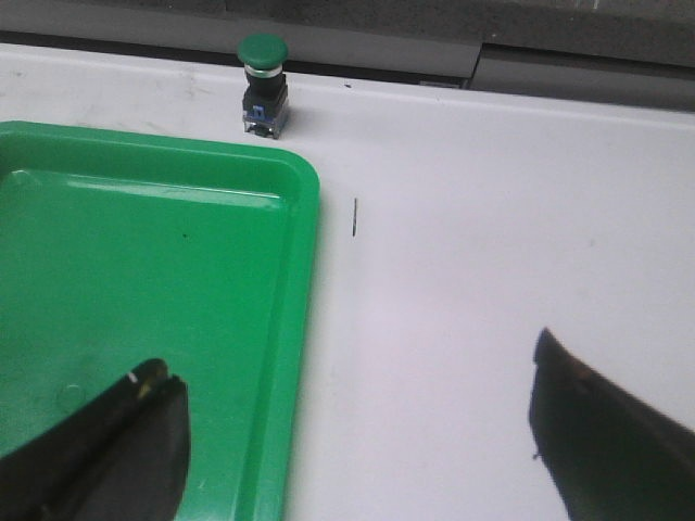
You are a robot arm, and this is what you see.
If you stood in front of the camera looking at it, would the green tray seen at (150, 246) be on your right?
yes
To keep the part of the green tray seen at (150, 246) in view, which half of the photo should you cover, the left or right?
right
